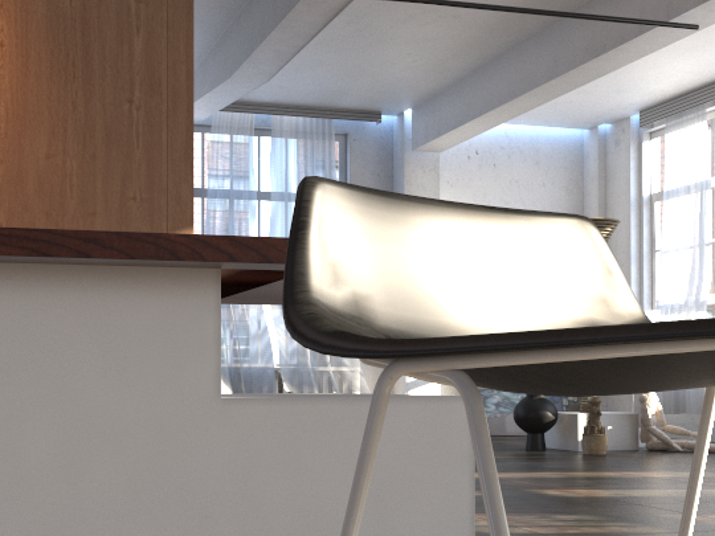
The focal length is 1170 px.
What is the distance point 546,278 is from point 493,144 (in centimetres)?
1452

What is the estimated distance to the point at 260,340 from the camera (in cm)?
1345

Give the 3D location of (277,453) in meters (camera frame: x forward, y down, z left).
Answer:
(2.28, 0.36, 0.16)

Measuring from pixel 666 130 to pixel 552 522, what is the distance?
930 cm

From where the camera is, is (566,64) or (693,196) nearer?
(566,64)

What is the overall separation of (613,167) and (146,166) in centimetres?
1156

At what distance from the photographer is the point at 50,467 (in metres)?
2.14

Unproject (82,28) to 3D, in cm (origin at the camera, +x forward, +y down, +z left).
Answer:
(434, -87, 101)

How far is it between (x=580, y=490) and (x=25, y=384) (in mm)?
5703

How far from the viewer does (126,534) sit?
7.12ft

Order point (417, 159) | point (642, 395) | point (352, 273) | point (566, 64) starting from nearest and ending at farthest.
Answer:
point (352, 273) < point (566, 64) < point (642, 395) < point (417, 159)

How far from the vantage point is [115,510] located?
2.17m

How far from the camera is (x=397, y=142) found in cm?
1466

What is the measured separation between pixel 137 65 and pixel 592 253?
12.0ft

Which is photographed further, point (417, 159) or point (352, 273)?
point (417, 159)

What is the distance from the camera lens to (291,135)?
14196mm

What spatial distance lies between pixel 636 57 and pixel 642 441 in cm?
374

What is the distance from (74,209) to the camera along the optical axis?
4.27 metres

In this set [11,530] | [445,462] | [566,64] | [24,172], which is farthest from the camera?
[566,64]

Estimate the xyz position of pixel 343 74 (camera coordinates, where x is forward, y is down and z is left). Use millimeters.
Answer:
(12733, -2054, 156)

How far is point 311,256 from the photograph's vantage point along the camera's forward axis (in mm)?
736

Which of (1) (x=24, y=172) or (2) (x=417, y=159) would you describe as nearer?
(1) (x=24, y=172)

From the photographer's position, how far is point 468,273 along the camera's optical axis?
87cm
